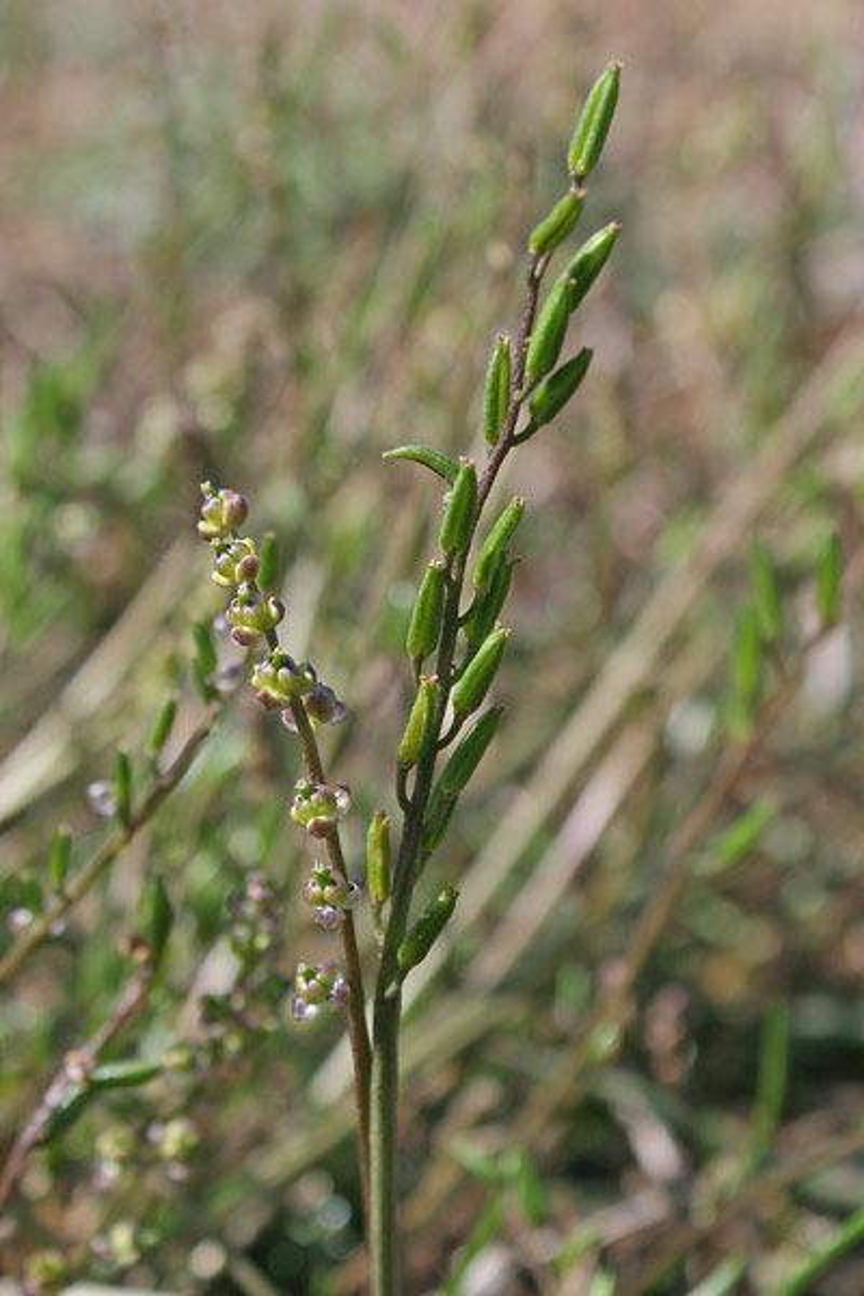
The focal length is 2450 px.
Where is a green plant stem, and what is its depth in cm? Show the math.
Location: (413, 862)
Edge pixels: (379, 1294), (534, 258)
Size in pixels = √((534 - 379)² + (1294 - 258)²) = 1048 px
Physical size ≈ 7.7 cm
Depth = focal length · physical size / size in pixels = 2450 · 7.7 / 1048 = 18.0 cm
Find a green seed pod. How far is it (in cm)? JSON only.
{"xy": [595, 122], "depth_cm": 17.3}
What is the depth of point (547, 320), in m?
0.171
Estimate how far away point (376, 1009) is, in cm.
17.6
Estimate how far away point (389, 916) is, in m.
0.174
